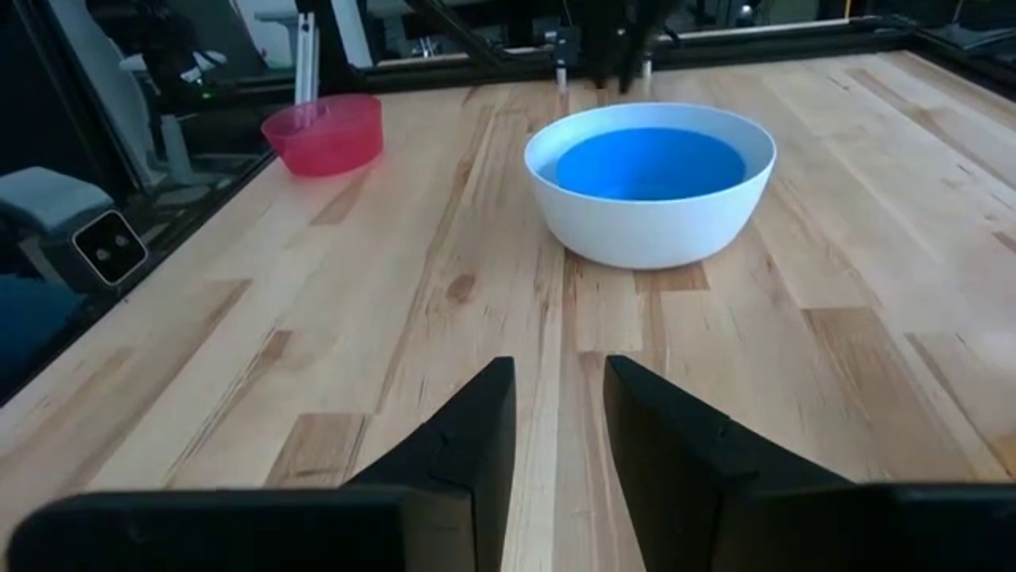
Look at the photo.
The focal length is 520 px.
**Question:** For a two-finger grasp, how wide is the white bowl?
**Answer:** 13.5 cm

**Question:** What's the camera's distance to the white bowl?
**Answer:** Looks like 29.8 cm.

